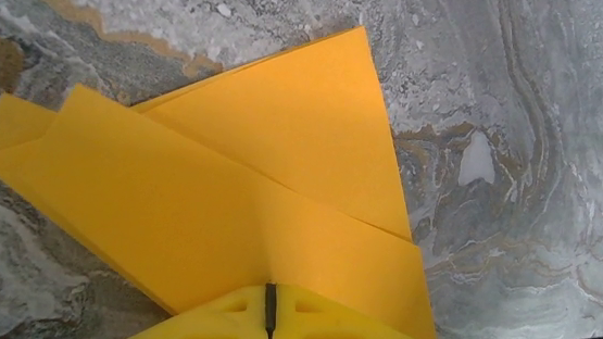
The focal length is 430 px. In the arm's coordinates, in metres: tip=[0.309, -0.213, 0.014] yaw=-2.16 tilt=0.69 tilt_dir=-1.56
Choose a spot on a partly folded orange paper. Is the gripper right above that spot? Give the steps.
Partly folded orange paper: pixel (237, 184)
Where the gripper would land: (261, 306)
Error right in the picture ≈ -0.009 m
Error up in the picture ≈ 0.029 m
Picture right, in the arm's axes = (cos(yaw), sin(yaw)) = (cos(-2.16), sin(-2.16)) = (-0.556, -0.831)
Picture up, in the arm's axes = (-sin(yaw), cos(yaw)) = (0.831, -0.556)
Move = error right × picture right + error up × picture up = -0.009 × (-0.556, -0.831) + 0.029 × (0.831, -0.556) = (0.029, -0.009) m
New position = tip + move = (0.309, -0.213) + (0.029, -0.009) = (0.338, -0.222) m
Length of the move = √(0.029² + (-0.009)²) = 0.030 m
Lined up (within 0.02 m)? 0.030 ≥ 0.02, so no
